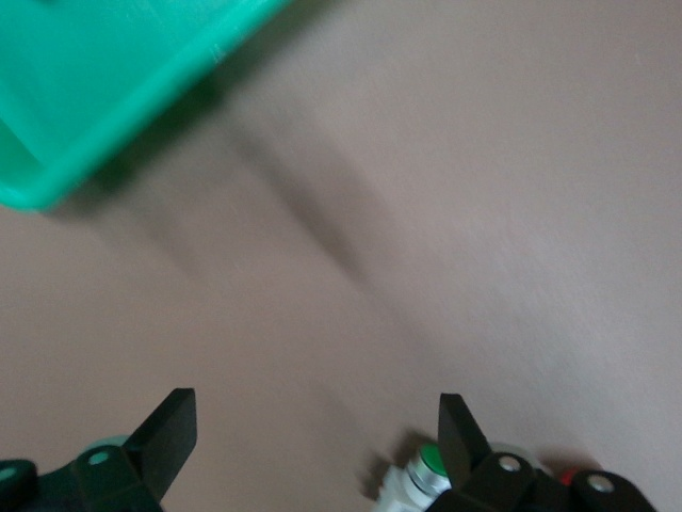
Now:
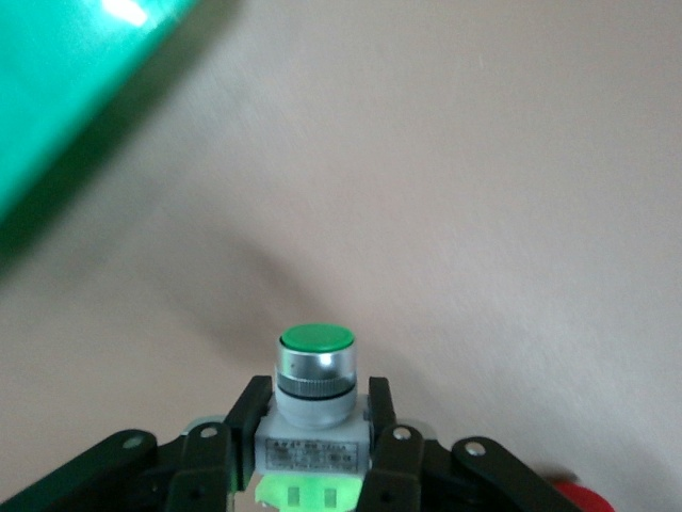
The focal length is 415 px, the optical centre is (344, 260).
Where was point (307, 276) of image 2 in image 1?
[404, 256]
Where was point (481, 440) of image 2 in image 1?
on the gripper
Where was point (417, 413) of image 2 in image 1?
[474, 393]
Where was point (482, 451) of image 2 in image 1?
on the gripper
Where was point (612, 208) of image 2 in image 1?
out of view
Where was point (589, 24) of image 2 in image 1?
out of view
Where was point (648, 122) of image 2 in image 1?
out of view
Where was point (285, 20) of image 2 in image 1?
out of view
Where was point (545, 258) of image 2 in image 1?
[635, 282]
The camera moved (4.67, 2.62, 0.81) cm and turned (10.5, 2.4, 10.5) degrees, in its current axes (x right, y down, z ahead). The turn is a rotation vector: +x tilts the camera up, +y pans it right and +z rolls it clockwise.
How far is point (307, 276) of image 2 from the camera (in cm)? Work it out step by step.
Match in image 1: (404, 256)
Lens distortion: small
Without the rotation = (404, 256) rotated by (-10.5, -2.4, -10.5) degrees = (392, 323)
Disparity in x = 392 − 307 = 85 px
Pixels from centre = 392 − 344 = 48 px
Depth = (focal length × move right − pixels from centre × move ahead) ÷ disparity = (415 × 4.67 − 48 × 0.81) ÷ 85 = (1938.05 − 38.88) ÷ 85 = 1899.17 ÷ 85 = 22.3 cm
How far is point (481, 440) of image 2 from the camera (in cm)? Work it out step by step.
Match in image 1: it moves with the camera, so can't triangulate
Depth ≈ 11.1 cm
